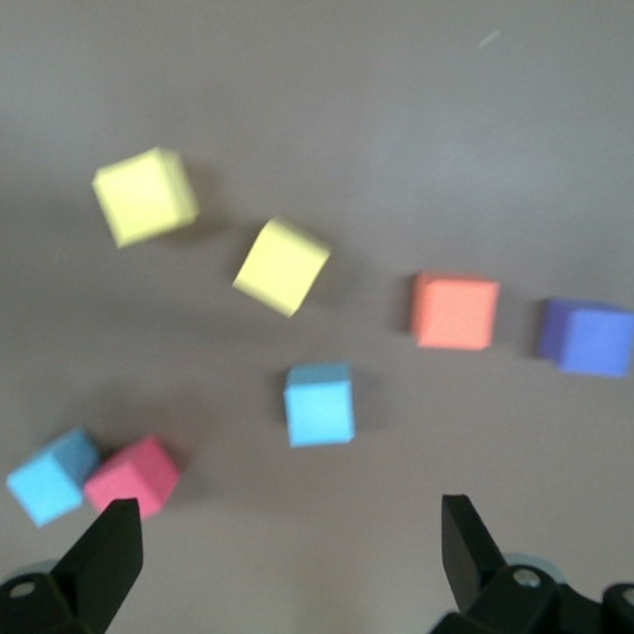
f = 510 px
For the light blue matte cube seen at <317, 392> to reach the nearer-in yellow block seen at <144, 192>, which vertical direction in the image does it need to move?
Answer:
up
Horizontally, relative to the nearer-in yellow block seen at <144, 192>, is the light blue matte cube seen at <317, 392> left or right in the picture?
Answer:
right
Can you tell me whether moving the gripper 20 cm forward would bring its fingertips beyond the nearer-in yellow block seen at <144, 192>?
Answer:
no
